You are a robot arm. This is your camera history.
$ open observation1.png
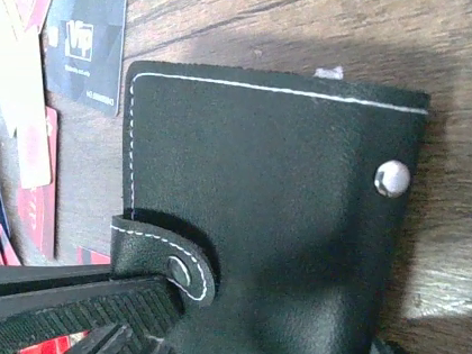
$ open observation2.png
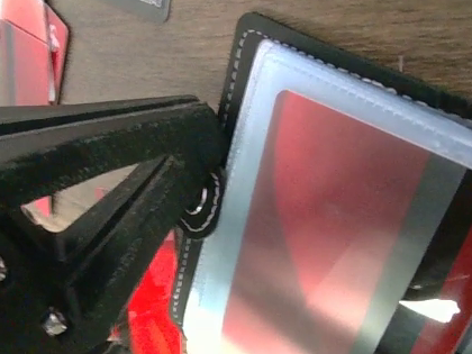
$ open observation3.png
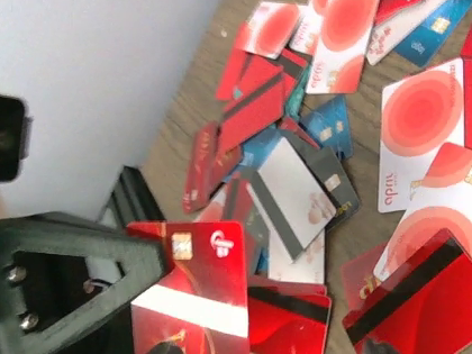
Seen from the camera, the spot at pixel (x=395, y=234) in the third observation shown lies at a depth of 24.5 centimeters.
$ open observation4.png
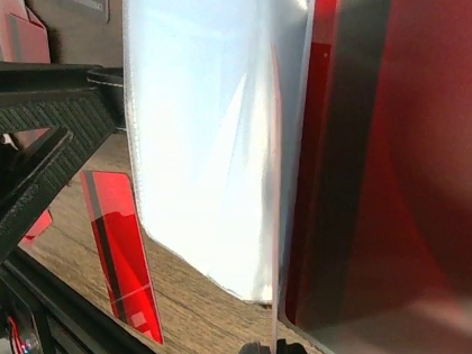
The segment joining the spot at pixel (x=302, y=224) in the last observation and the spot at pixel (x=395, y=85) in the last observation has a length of 4.2 centimeters.
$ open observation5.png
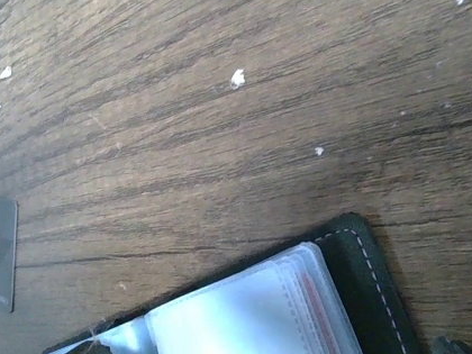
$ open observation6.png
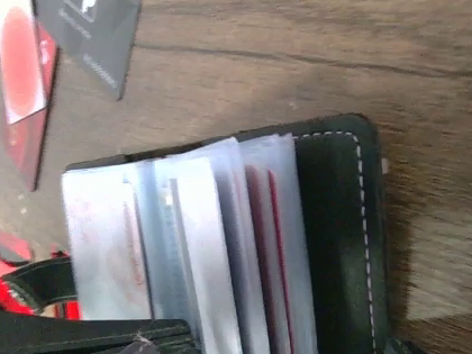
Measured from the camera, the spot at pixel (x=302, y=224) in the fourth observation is 10.9 centimeters away.
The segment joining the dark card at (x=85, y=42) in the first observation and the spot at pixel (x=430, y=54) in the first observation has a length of 16.2 centimeters.
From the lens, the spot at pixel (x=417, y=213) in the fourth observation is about 8.5 centimeters away.
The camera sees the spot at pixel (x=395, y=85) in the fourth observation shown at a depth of 8.3 centimeters.
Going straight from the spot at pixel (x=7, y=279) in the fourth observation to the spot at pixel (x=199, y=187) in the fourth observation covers 35.0 centimeters.
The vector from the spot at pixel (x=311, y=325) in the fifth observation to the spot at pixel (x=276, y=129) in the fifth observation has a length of 5.3 centimeters.
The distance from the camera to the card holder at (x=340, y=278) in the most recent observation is 9.6 centimeters.
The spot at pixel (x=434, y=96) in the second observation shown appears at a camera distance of 8.2 centimeters.
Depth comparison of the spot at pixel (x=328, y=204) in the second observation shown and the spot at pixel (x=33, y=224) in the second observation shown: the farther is the spot at pixel (x=33, y=224) in the second observation shown.
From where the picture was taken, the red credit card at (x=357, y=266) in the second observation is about 8.8 centimeters away.
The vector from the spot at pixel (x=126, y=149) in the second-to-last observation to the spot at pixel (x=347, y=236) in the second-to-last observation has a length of 9.0 centimeters.
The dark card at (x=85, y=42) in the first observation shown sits 20.3 centimeters from the camera.
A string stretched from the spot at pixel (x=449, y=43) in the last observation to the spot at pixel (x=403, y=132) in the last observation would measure 1.8 centimeters.
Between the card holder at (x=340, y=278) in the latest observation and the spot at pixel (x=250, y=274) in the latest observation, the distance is 2.0 centimeters.
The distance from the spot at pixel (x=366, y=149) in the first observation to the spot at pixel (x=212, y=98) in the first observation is 4.1 centimeters.
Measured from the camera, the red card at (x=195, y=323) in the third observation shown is 18.4 centimeters away.
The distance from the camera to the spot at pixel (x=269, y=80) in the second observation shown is 10.2 centimeters.
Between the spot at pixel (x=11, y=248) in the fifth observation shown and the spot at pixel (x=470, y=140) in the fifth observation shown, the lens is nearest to the spot at pixel (x=470, y=140) in the fifth observation shown.
